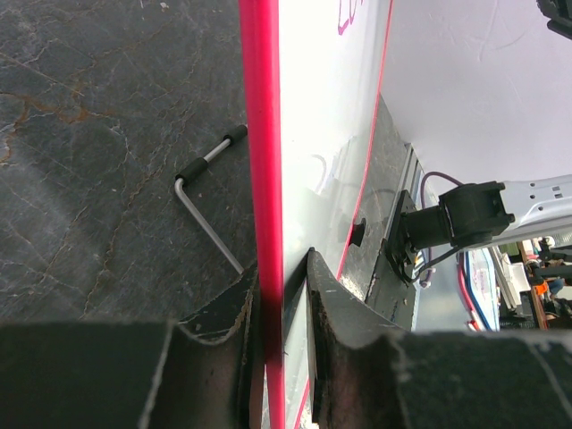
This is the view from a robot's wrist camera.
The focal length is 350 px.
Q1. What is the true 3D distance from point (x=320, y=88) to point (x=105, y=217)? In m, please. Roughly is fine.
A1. 0.14 metres

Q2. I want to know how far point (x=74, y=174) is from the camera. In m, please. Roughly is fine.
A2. 0.18 metres

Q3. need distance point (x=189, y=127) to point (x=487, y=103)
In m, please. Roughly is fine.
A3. 0.68 metres

